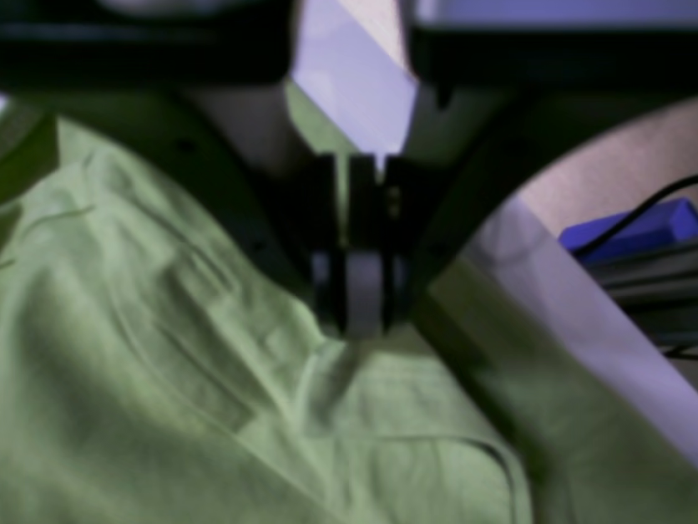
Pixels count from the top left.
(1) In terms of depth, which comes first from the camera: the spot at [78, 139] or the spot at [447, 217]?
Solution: The spot at [447, 217]
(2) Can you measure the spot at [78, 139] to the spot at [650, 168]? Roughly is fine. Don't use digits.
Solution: One thousand six hundred eighty-five millimetres
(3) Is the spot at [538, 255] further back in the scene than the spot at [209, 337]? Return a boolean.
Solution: True
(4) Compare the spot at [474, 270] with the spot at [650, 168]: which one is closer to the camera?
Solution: The spot at [474, 270]
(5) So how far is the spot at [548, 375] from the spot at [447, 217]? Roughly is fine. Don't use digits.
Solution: One hundred sixty-five millimetres
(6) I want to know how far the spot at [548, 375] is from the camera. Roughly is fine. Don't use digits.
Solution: Two hundred six millimetres
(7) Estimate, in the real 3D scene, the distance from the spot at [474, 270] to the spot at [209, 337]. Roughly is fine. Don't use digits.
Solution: One hundred twenty millimetres
